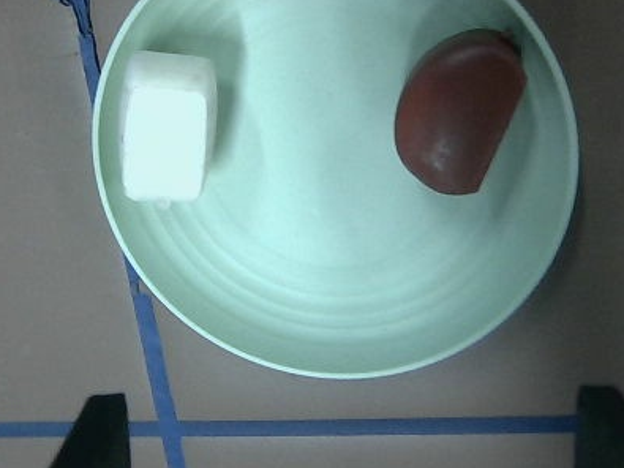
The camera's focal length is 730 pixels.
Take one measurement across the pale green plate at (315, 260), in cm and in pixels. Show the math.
True span ≈ 19.4 cm
Edges: (93, 147), (577, 147)
Span in pixels = 577 - 93 = 484 px
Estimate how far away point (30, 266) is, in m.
0.366
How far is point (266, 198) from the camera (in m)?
0.331
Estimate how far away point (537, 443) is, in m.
0.355
